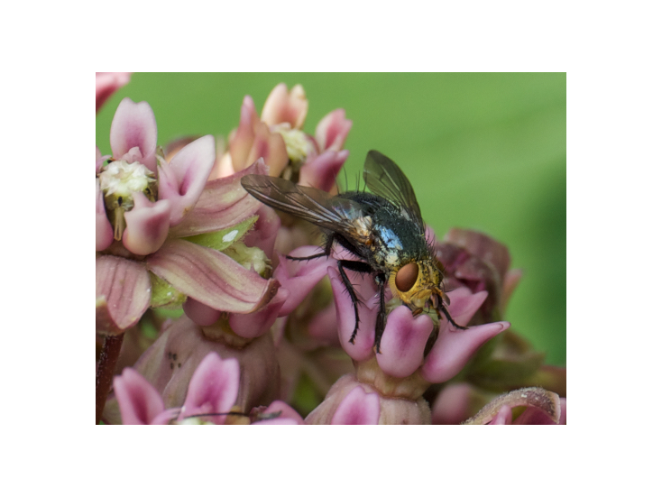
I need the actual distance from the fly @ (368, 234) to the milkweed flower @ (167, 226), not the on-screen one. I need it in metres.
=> ~0.01m.
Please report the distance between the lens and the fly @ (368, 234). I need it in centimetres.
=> ~5cm.
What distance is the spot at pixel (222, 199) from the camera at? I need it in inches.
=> ~2in.
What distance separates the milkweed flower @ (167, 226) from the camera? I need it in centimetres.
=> ~4cm.
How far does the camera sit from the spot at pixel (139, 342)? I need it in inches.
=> ~2in.
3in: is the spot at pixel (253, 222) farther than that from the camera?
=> No.
